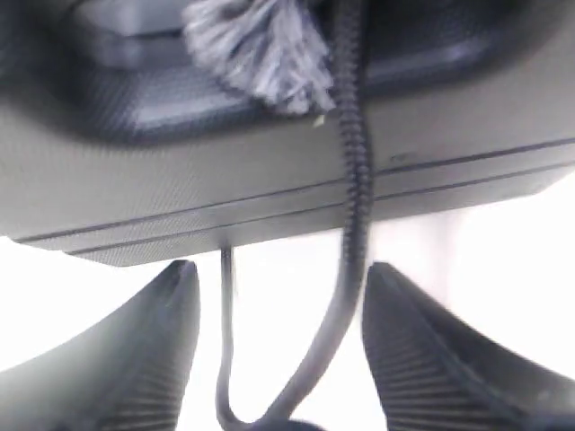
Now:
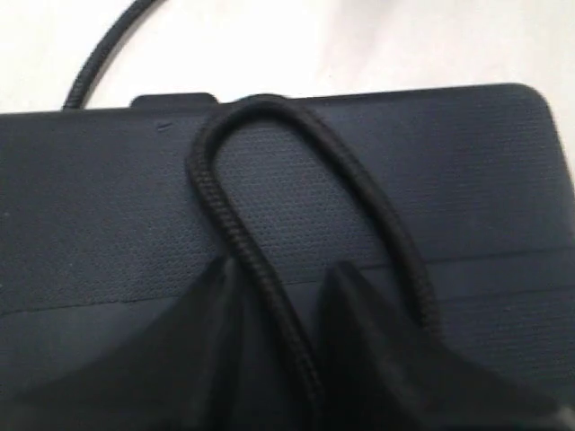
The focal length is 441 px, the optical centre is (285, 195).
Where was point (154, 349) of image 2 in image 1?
on the gripper
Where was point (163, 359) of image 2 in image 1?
on the gripper
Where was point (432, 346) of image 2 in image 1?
on the gripper
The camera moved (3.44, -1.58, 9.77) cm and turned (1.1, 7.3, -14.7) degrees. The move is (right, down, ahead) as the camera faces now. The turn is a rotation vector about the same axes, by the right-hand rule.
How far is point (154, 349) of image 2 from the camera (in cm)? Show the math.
Match in image 1: it moves with the camera, so can't triangulate
Depth by eye ≈ 7.2 cm
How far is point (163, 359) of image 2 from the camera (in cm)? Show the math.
Match in image 1: it moves with the camera, so can't triangulate
Depth by eye ≈ 6.8 cm
